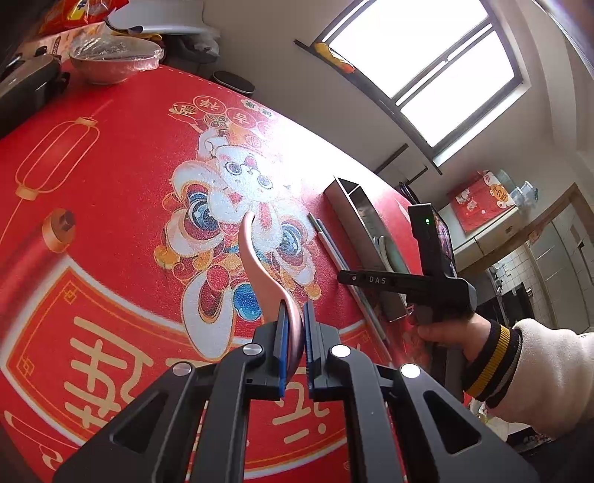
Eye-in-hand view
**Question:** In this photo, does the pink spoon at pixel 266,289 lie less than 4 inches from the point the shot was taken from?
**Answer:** no

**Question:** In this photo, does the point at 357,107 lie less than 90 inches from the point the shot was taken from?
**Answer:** yes

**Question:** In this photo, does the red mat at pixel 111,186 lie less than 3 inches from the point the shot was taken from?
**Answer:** no

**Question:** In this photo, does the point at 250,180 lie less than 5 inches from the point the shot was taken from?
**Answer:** no

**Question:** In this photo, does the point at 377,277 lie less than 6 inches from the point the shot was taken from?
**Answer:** no

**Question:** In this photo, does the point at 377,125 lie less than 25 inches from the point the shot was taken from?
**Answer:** no

